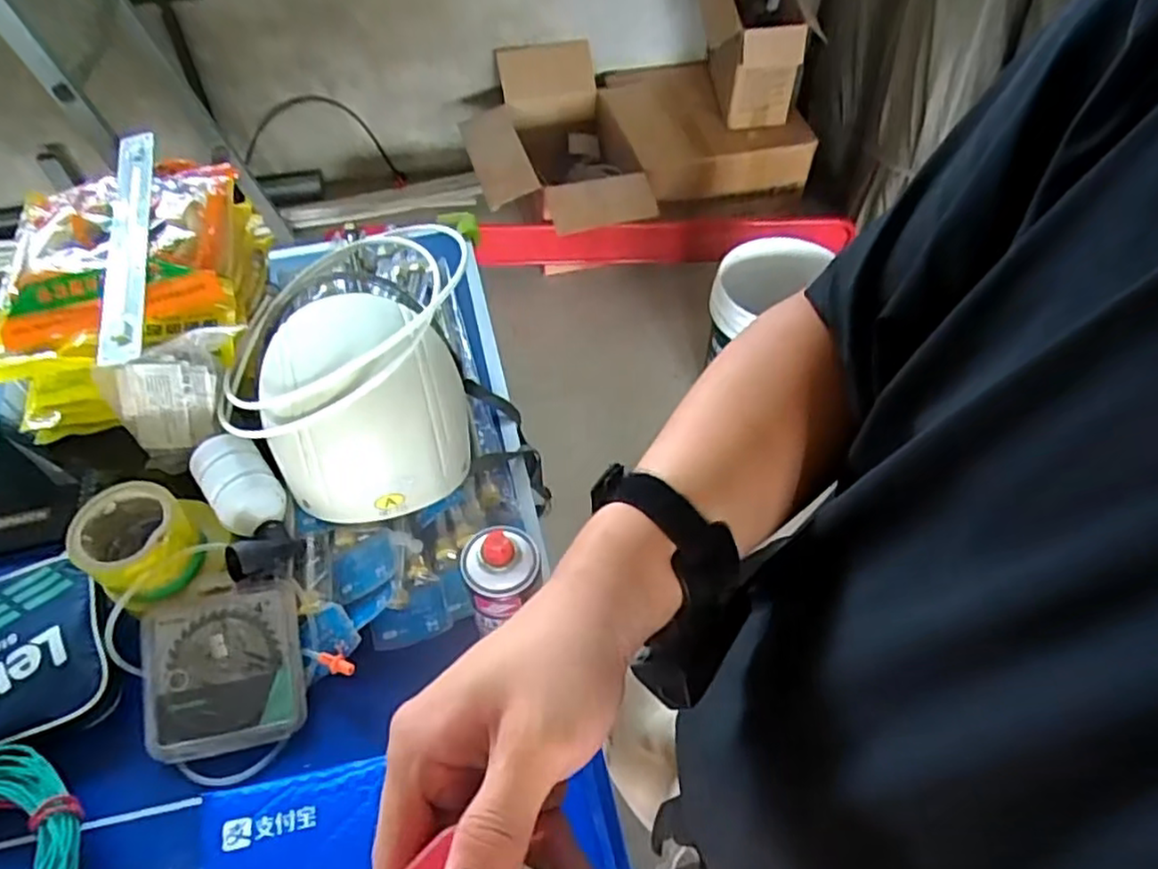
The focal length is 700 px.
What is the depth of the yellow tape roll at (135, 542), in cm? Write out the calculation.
Edges: (65, 542), (203, 542)
Real size ≈ 13.2 cm
Size in pixels = 203 − 65 = 138 px
Depth = focal length × real size ÷ size in pixels = 700 × 13.2 ÷ 138 = 67.0 cm
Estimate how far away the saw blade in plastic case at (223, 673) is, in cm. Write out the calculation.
Edges: (218, 589), (218, 757)
Real size ≈ 15.6 cm
Size in pixels = 757 − 589 = 168 px
Depth = focal length × real size ÷ size in pixels = 700 × 15.6 ÷ 168 = 65.0 cm
